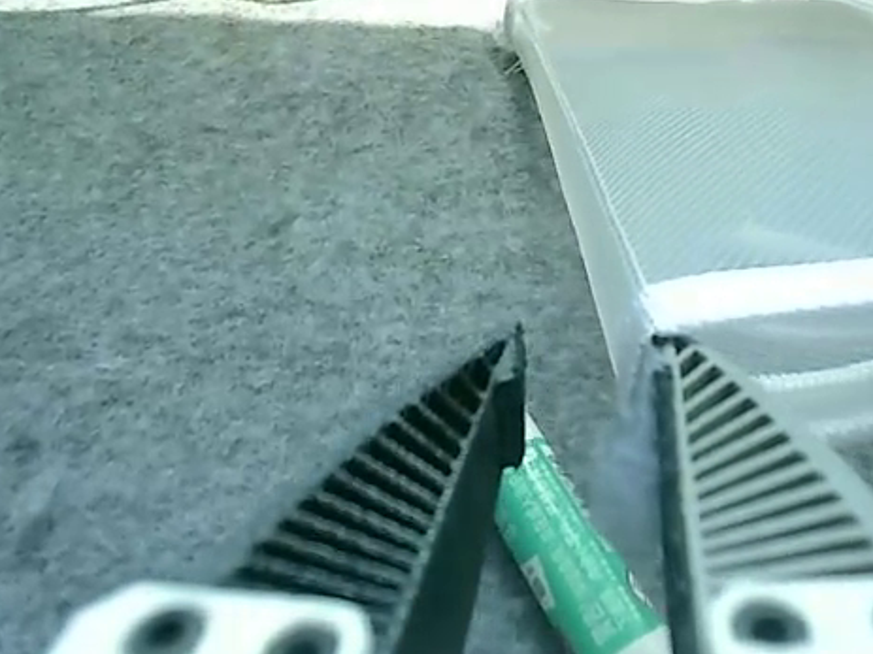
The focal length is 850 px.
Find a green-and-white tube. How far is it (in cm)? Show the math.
Position in the image: (579, 568)
Endpoints: (533, 589), (607, 541)
Span in pixels = sqrt((607 - 533)^2 + (589 - 541)^2) = 88 px
Physical span: about 1.8 cm
Depth = focal length * physical span / span in pixels = 850 * 1.8 / 88 = 17.4 cm
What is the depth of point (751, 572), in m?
0.079
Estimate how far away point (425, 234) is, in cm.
25.7
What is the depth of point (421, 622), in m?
0.080
